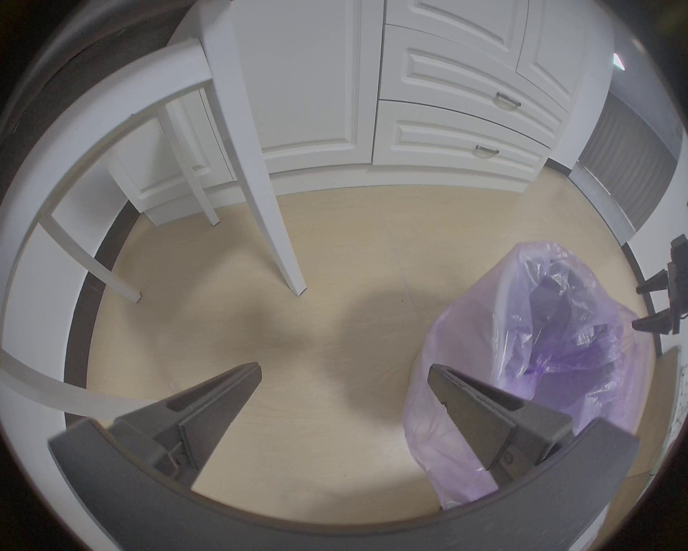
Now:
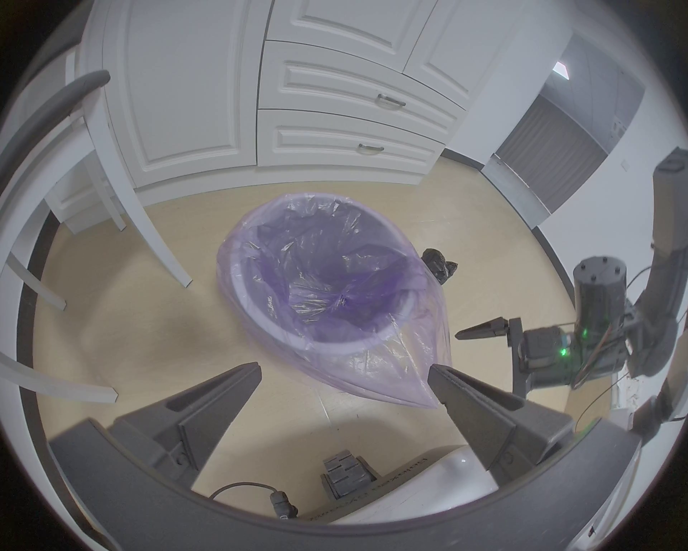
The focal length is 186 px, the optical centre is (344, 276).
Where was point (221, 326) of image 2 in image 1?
[345, 347]
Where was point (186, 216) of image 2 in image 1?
[292, 215]
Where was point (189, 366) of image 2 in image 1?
[299, 392]
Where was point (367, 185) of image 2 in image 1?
[478, 192]
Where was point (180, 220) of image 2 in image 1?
[284, 218]
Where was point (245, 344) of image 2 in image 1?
[374, 371]
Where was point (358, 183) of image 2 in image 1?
[469, 188]
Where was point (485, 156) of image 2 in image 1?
[571, 161]
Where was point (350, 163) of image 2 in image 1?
[465, 166]
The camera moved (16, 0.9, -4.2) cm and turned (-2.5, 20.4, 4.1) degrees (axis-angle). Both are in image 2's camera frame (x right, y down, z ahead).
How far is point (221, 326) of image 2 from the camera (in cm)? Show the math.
In image 1: (345, 347)
Lens distortion: too large to triangulate
Depth: about 34.5 cm
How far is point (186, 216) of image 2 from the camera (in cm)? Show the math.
In image 1: (292, 215)
Lens distortion: too large to triangulate
Depth: about 44.2 cm
